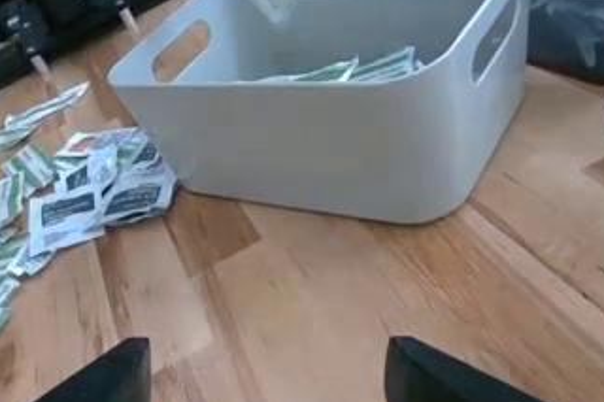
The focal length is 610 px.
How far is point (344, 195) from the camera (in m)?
0.290
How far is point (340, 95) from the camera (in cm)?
24.0
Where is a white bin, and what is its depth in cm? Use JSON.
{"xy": [365, 150], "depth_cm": 25.8}
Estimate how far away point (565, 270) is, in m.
0.237
